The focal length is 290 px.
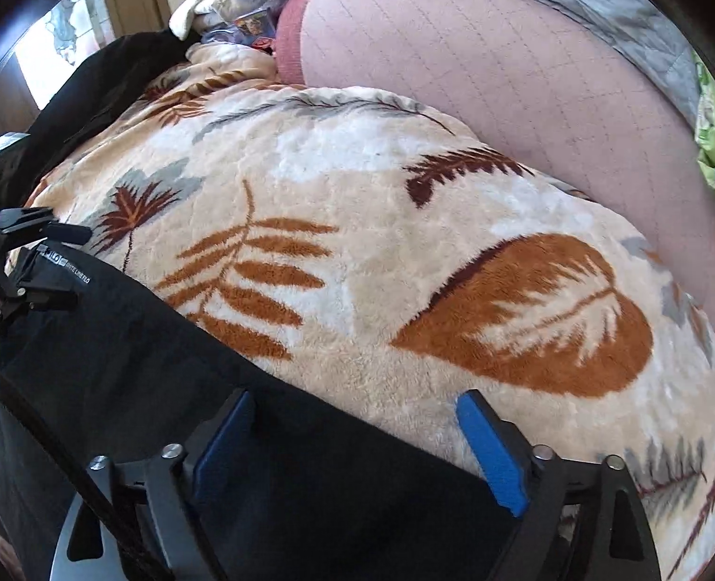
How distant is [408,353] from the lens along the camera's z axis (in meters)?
0.118

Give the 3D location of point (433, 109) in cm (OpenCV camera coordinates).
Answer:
(7.2, -17.4, 22.8)

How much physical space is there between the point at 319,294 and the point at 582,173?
0.252 metres

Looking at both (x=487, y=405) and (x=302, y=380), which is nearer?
(x=487, y=405)

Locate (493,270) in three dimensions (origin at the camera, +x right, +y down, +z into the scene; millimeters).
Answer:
(71, -11, 138)

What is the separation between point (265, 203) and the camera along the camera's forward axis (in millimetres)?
165

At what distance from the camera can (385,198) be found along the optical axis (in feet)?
0.526

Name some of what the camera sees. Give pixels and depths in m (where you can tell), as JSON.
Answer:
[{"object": "cable", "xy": [53, 441]}, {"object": "pink quilted cushion", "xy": [499, 83]}, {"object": "black cloth", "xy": [173, 355], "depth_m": 0.112}]

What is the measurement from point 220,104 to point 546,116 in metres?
0.357

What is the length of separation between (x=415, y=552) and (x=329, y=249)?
0.142m

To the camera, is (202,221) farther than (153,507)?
Yes

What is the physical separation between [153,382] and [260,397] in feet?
0.188

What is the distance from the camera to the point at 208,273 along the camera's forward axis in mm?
142

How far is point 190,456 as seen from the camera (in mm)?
61

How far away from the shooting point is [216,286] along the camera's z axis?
0.137 m

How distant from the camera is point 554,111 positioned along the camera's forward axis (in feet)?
0.549

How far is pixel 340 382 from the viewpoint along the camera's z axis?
0.369ft
